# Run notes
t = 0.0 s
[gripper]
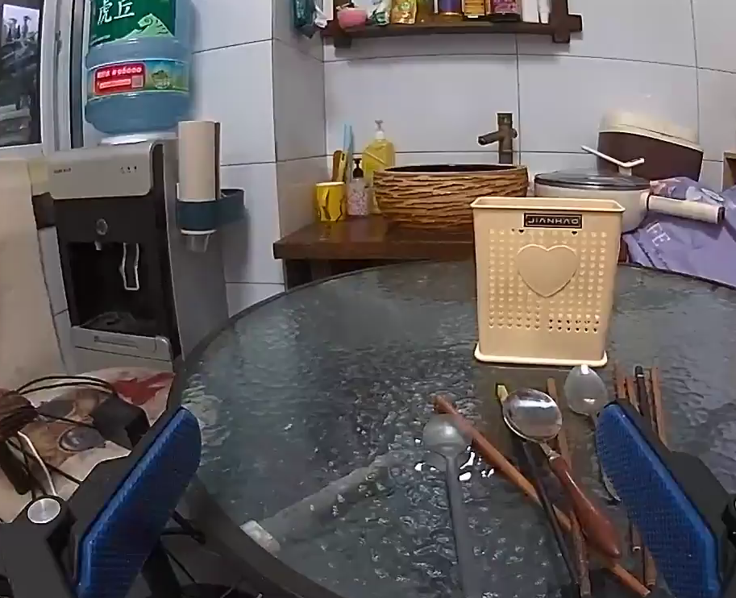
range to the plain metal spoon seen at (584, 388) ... 0.375 metres.
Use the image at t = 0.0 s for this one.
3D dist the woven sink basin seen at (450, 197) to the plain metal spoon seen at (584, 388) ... 0.729 metres.
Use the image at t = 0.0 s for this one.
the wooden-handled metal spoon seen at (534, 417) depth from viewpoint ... 0.334 metres.
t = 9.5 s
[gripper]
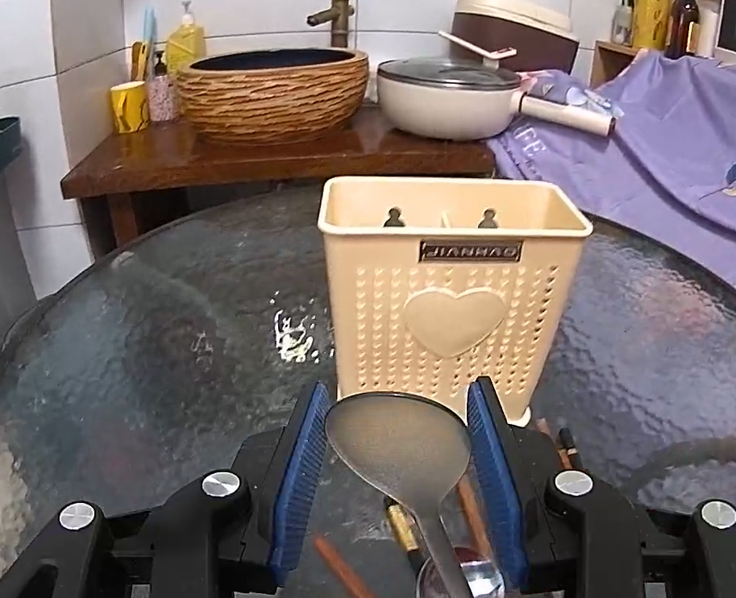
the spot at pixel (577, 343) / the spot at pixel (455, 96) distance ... 0.546 metres.
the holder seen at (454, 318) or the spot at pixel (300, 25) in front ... The holder seen at (454, 318).
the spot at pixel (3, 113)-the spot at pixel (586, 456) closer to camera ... The spot at pixel (586, 456).
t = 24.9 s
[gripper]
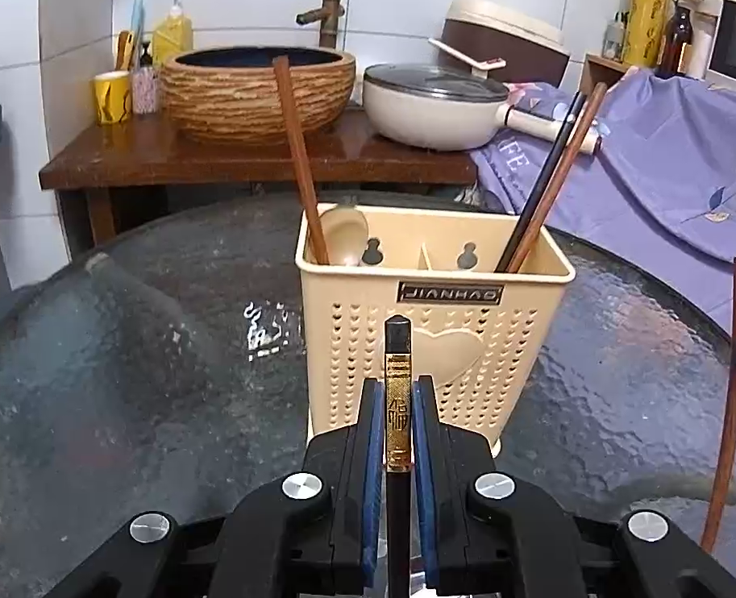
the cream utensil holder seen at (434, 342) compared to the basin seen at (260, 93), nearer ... The cream utensil holder.
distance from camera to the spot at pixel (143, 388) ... 0.360 metres.
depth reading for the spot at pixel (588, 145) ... 0.767 metres.
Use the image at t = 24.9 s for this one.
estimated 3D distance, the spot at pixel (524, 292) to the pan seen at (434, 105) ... 0.635 metres.
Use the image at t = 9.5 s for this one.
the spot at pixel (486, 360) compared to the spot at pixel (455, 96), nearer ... The spot at pixel (486, 360).
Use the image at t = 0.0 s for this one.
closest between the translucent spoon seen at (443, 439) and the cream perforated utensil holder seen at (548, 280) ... The translucent spoon.
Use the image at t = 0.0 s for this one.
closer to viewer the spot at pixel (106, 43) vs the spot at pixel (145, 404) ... The spot at pixel (145, 404).
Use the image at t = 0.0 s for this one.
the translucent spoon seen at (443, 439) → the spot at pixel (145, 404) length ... 0.450 metres.
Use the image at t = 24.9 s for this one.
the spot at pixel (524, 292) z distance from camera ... 0.242 metres.
